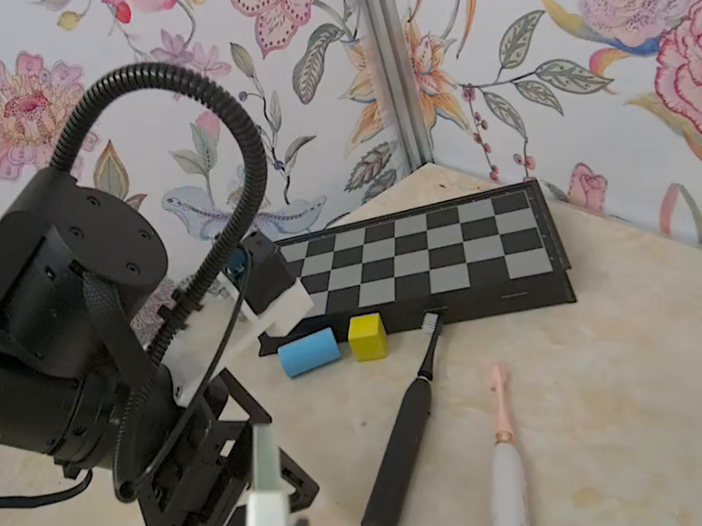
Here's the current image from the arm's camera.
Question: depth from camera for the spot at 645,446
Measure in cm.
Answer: I'd estimate 45.8cm.

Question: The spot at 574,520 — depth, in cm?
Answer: 42.9cm.

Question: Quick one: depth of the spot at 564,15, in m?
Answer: I'd estimate 0.617m.

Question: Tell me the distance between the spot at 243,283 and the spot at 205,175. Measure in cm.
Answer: They're about 50.8cm apart.

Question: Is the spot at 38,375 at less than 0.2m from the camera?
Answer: no

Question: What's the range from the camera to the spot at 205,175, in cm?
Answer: The spot at 205,175 sits about 78.1cm away.

